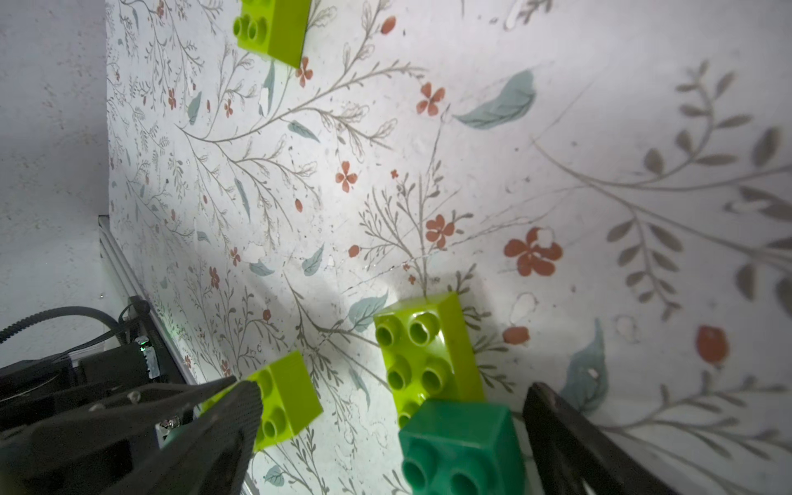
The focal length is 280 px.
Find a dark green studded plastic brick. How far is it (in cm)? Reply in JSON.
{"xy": [463, 446], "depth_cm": 7.7}
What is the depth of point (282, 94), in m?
0.167
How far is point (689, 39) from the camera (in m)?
0.071
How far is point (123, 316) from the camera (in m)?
0.378
